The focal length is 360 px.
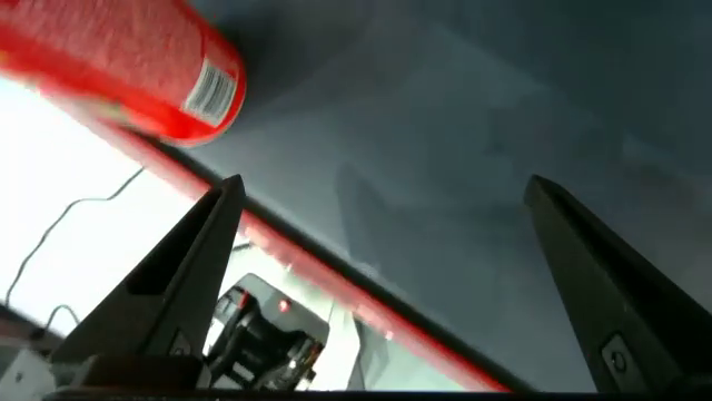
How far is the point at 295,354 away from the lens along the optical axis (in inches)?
38.25

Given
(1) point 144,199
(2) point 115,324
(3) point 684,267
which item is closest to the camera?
(2) point 115,324

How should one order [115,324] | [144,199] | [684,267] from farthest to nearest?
[144,199] → [684,267] → [115,324]

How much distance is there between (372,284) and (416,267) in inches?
1.00

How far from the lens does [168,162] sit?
0.212 meters

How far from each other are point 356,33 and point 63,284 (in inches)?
63.77

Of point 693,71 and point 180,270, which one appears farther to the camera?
point 693,71

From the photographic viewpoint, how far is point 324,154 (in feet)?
0.645

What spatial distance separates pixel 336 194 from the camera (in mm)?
195

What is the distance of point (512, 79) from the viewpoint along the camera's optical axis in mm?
189

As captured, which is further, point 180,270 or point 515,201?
point 515,201

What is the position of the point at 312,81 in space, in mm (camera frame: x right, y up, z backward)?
(-23, 65, -199)

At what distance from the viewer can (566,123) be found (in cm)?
18.5

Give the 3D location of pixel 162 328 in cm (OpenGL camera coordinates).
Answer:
(-3.8, -2.5, -7.1)

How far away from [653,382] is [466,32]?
0.176 m

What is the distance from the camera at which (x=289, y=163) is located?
199 millimetres

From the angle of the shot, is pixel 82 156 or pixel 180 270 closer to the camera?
pixel 180 270

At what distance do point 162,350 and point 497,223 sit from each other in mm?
160

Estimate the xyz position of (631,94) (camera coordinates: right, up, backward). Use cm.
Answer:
(14.1, 5.4, -18.2)

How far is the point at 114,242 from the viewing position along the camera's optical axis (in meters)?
1.295

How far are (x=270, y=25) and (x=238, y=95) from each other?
1.82 inches

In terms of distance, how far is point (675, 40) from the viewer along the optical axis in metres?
0.181

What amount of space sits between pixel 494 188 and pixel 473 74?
0.062m
